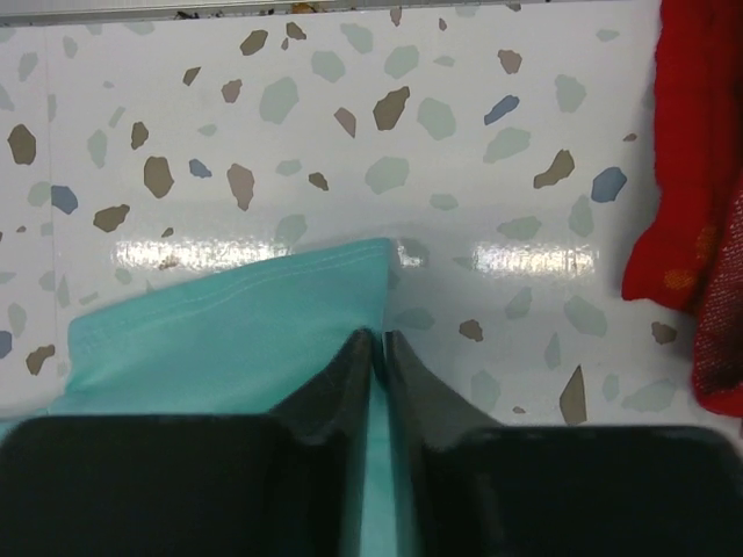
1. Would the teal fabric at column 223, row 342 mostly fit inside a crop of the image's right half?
no
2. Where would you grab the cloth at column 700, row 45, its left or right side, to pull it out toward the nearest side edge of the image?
right
